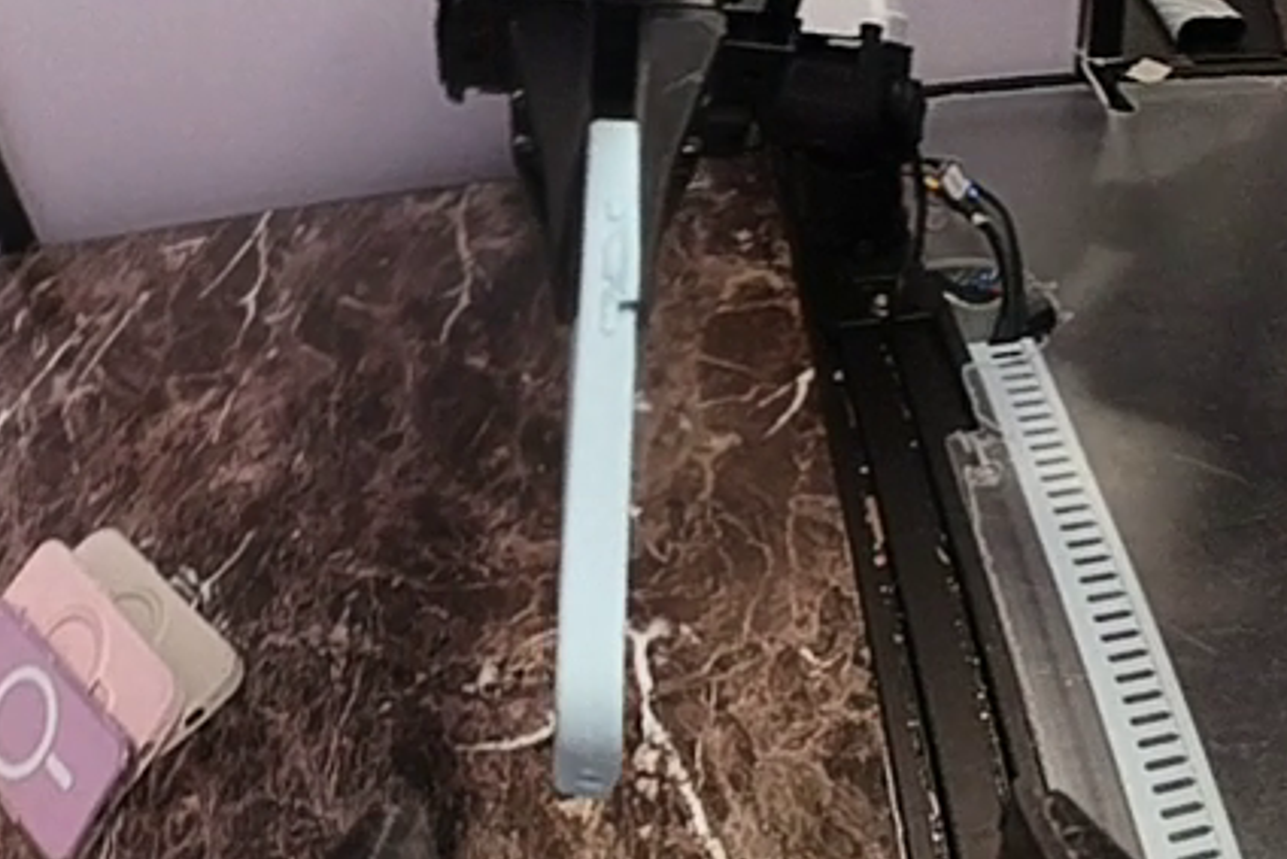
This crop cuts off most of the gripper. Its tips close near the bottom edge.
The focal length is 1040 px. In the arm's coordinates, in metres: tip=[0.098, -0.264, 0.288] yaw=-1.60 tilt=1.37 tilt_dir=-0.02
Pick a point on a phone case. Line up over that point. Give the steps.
Phone case: pixel (56, 757)
Going straight down, the gripper lands: below the image
Error right in the image: about -0.317 m
Error up in the image: about 0.146 m
Image right, in the arm's axes = (cos(yaw), sin(yaw)) = (cos(-1.60), sin(-1.60)) = (-0.029, -1.000)
Image up, in the arm's axes = (-sin(yaw), cos(yaw)) = (1.000, -0.029)
Move = error right * image right + error up * image up = -0.317 * (-0.029, -1.000) + 0.146 * (1.000, -0.029) = (0.155, 0.313) m
Goal = tip + move = (0.098, -0.264) + (0.155, 0.313) = (0.253, 0.049) m
Length of the move = sqrt(0.155^2 + 0.313^2) = 0.349 m
Lined up before the move (within 0.02 m)? 0.349 >= 0.02, so no
